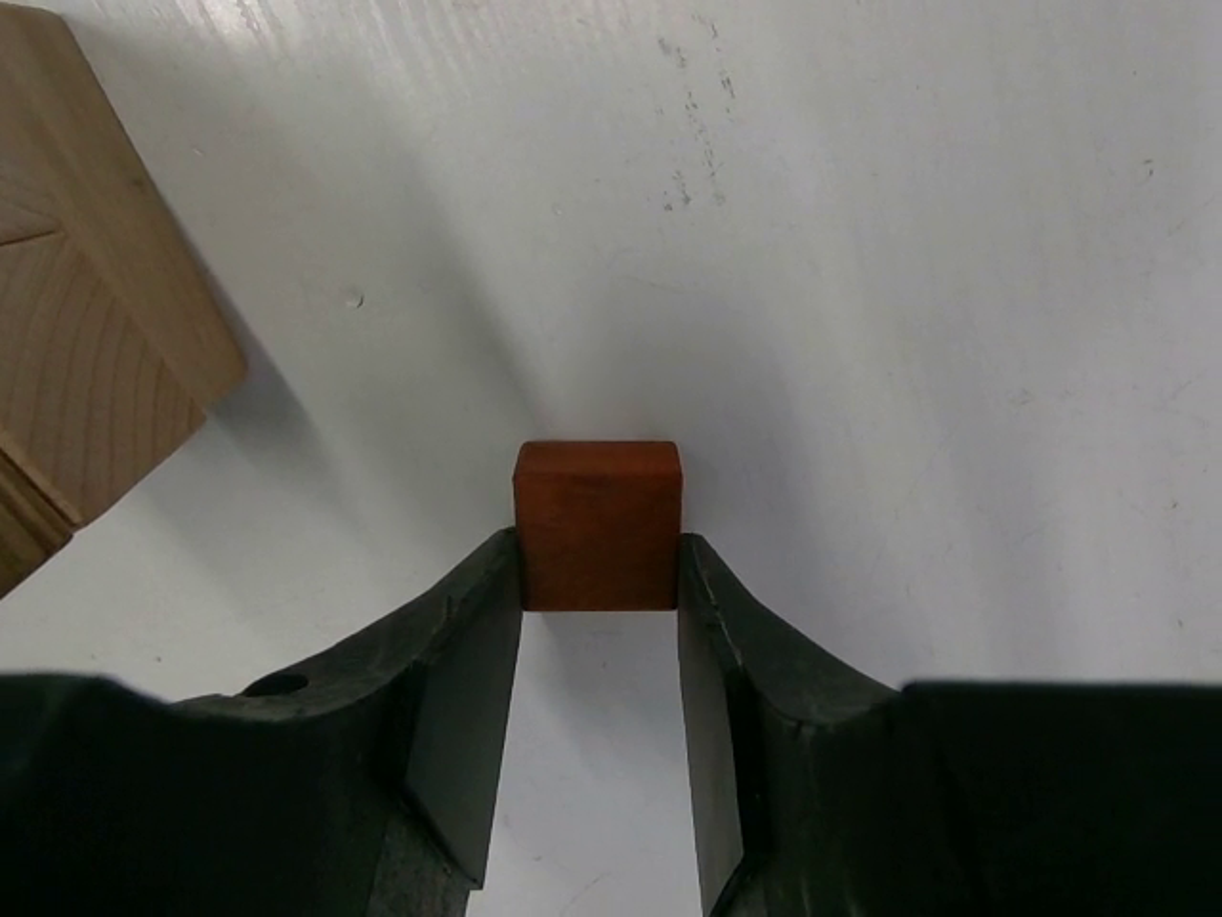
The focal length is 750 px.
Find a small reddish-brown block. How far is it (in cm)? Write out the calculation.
Location: (598, 507)
Opposite edges: (598, 442), (598, 610)
Size in pixels = 610 - 442 = 168 px
Actual size ≈ 3.2 cm
Depth = focal length * actual size / size in pixels = 750 * 3.2 / 168 = 14.3 cm
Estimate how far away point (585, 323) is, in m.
0.134
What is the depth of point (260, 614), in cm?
15.9
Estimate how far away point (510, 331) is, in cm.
13.4
